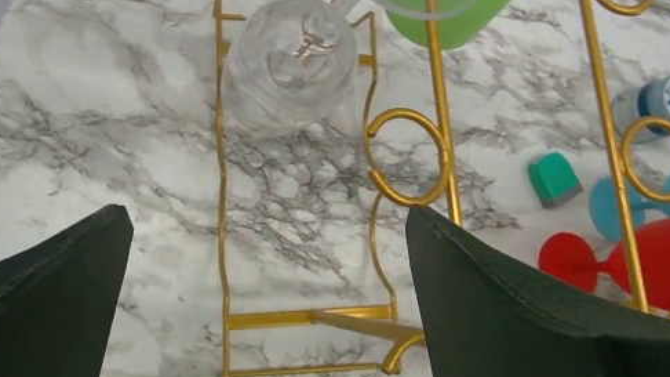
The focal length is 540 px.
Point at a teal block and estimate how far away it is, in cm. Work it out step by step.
Location: (553, 178)
Opposite edges: (541, 155), (565, 202)
Apparent size = sqrt((565 - 541)**2 + (202 - 155)**2) = 53 px
Real size ~ 5.5 cm
Distance from the camera = focal length * real size / apparent size = 540 * 5.5 / 53 = 56.0 cm
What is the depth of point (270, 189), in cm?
51.7
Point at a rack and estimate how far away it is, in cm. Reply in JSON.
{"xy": [437, 108], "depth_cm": 19.7}
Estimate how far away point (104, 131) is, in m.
0.491
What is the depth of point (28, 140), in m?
0.474
